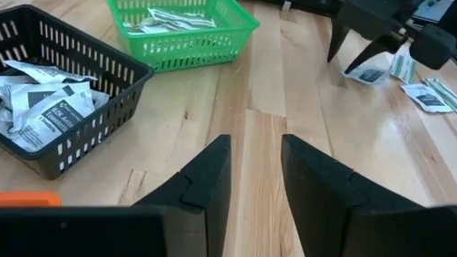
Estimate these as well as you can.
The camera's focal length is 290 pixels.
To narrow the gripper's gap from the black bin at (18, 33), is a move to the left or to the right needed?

left

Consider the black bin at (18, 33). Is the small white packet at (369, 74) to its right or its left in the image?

right

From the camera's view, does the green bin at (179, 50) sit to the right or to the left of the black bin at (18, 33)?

right

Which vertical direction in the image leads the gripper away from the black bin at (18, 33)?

down

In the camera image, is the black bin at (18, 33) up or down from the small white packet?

up

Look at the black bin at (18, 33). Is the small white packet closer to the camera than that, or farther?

farther

